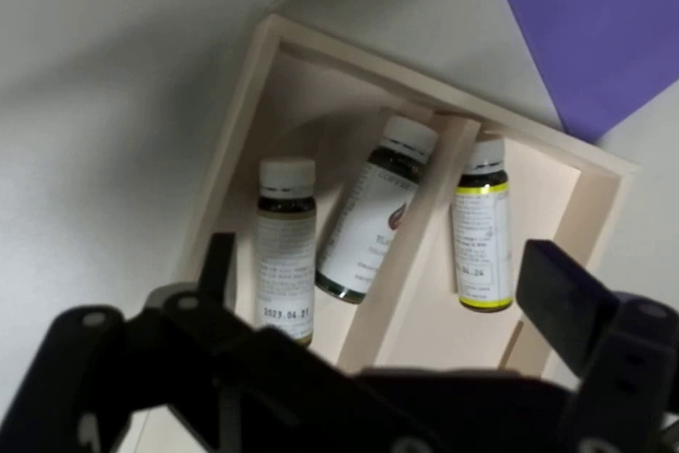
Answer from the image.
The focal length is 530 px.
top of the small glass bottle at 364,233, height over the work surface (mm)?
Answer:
28 mm
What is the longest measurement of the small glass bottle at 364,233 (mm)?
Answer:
77 mm
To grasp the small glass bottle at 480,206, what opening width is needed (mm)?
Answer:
23 mm
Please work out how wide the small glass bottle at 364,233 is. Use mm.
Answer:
22 mm
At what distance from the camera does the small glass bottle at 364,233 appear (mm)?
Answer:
210 mm
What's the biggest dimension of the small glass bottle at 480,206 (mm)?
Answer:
75 mm
